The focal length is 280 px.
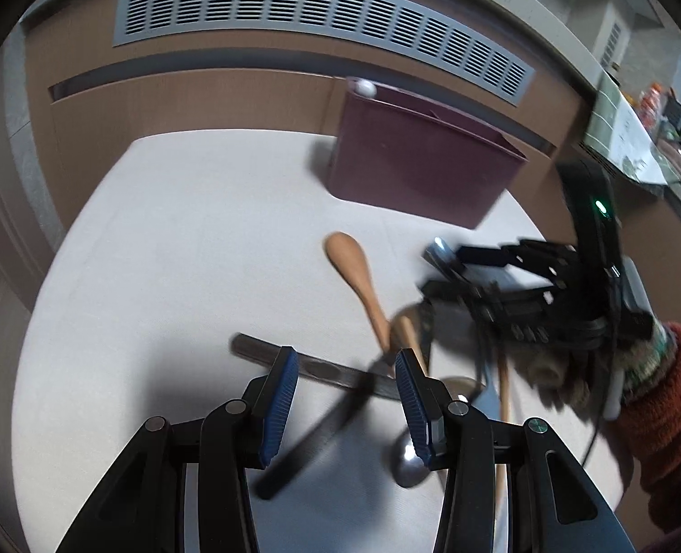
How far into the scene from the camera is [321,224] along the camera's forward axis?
9.21 inches

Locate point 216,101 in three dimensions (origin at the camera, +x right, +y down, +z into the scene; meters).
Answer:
(-0.160, -0.225, 0.281)

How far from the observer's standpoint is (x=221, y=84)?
26.5 cm

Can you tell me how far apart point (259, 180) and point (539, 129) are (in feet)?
1.56

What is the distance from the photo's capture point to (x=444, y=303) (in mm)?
190

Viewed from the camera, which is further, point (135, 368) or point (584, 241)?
point (135, 368)

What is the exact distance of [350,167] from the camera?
0.772 ft

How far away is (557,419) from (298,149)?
392mm

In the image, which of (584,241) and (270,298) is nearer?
(584,241)

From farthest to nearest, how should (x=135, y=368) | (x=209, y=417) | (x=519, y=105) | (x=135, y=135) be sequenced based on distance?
(x=519, y=105), (x=135, y=135), (x=135, y=368), (x=209, y=417)

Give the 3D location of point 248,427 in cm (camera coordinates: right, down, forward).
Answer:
(-2.7, 4.3, 6.9)

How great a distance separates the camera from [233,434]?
2.46 inches

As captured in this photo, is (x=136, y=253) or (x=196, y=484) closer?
(x=196, y=484)

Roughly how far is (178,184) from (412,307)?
0.24 meters

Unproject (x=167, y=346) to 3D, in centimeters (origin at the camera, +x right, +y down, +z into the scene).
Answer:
(-10.3, 4.1, 13.9)

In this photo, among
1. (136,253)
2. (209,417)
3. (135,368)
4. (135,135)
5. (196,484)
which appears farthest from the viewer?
(135,135)

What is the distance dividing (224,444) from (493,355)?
7.72 inches

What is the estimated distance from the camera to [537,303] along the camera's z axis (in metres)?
0.14

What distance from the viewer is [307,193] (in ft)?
0.84

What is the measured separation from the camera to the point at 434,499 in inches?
4.53

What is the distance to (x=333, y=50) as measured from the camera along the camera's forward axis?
255 mm

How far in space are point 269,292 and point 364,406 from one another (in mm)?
94

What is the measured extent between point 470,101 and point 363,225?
0.29 m
